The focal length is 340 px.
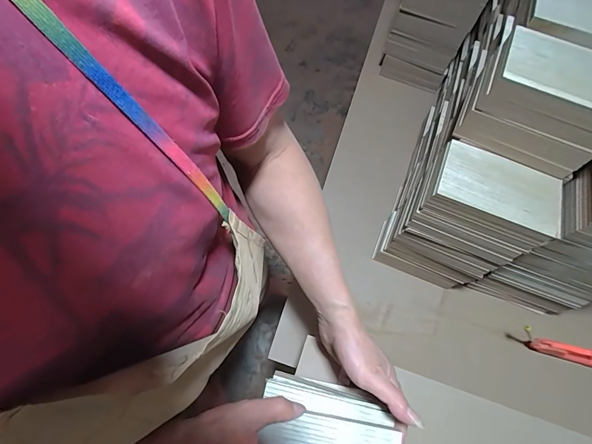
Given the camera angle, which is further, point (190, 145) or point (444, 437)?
point (444, 437)

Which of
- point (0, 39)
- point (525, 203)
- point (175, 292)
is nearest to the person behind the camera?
point (0, 39)

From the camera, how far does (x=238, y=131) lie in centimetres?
29.1

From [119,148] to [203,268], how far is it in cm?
14.8

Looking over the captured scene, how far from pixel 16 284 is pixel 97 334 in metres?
0.077

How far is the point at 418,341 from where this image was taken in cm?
66.7

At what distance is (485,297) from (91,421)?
2.326 feet

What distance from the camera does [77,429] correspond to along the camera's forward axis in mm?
246

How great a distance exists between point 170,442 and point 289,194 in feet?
0.915

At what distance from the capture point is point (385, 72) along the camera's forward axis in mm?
959

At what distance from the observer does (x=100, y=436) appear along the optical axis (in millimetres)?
262

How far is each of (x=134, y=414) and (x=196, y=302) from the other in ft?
0.327

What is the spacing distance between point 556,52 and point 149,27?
1.576 feet

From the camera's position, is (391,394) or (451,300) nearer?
(391,394)

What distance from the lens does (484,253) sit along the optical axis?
53.2 cm

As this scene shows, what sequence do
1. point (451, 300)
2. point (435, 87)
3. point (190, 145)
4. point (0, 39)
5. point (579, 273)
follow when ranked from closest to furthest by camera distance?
point (0, 39) → point (190, 145) → point (579, 273) → point (451, 300) → point (435, 87)

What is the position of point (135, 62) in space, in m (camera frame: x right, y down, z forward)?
(-0.080, -0.079, 0.169)

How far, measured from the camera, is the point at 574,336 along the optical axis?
0.696 metres

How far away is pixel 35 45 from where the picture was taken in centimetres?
13.1

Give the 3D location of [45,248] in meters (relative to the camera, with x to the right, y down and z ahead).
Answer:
(-0.119, 0.013, 0.162)

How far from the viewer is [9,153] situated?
0.434 feet

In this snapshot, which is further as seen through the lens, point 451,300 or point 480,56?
point 451,300

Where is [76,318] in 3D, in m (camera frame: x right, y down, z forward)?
(-0.131, 0.058, 0.203)
